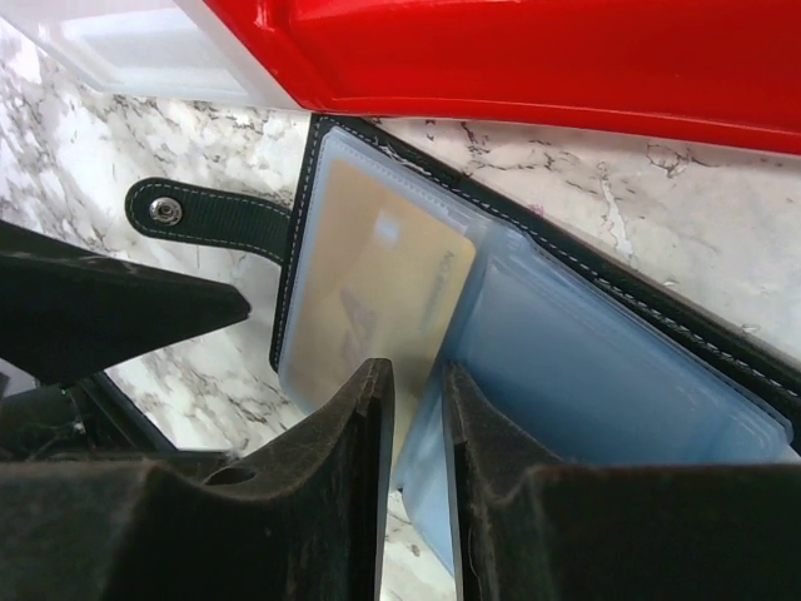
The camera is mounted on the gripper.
forward distance from the gripper tips along the gripper's axis to the yellowish card near [391, 262]: 2.5 cm
end effector lateral offset to the yellowish card near [391, 262]: Left by 0.7 cm
